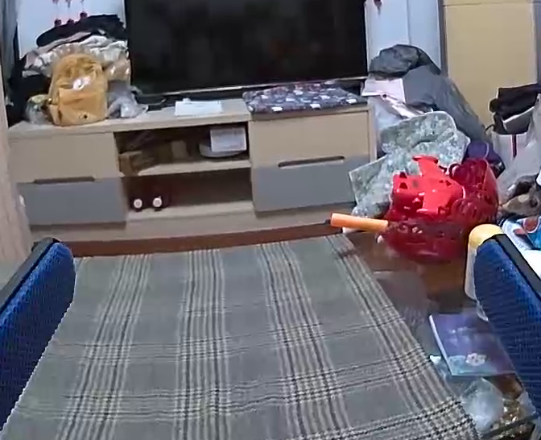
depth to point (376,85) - 2.06 m
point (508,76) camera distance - 1.87 m
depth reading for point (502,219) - 0.73 m
